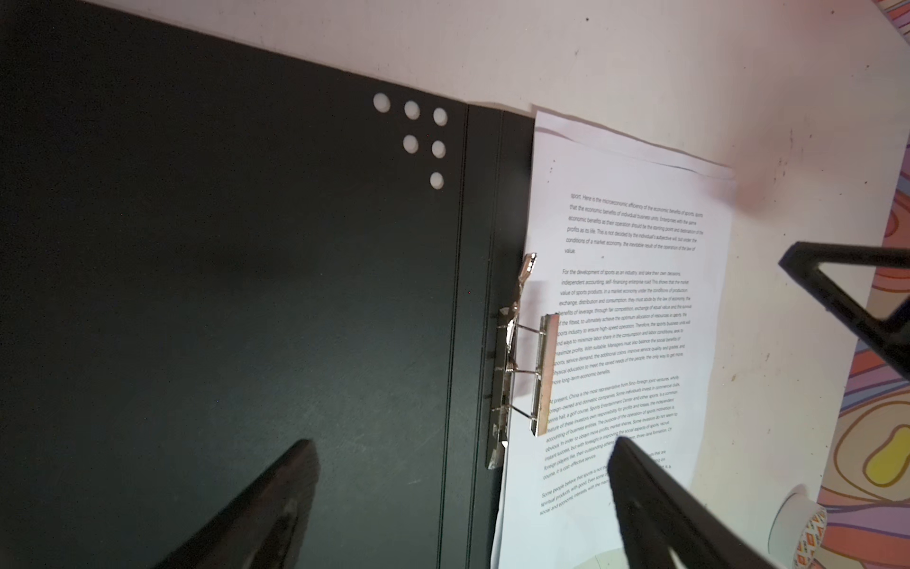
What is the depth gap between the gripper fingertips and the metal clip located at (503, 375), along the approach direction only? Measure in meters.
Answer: To be level with the metal clip located at (503, 375), the gripper must still advance 0.093 meters.
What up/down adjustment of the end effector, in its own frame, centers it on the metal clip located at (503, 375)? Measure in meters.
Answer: The up/down move of the end effector in its own frame that lines it up with the metal clip located at (503, 375) is 0.053 meters down.
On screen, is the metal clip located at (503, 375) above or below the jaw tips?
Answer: The metal clip located at (503, 375) appears above the jaw tips in the photo.
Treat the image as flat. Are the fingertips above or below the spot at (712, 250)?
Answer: In the image, the fingertips are below the spot at (712, 250).
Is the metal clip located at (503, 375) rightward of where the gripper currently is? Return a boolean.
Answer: True
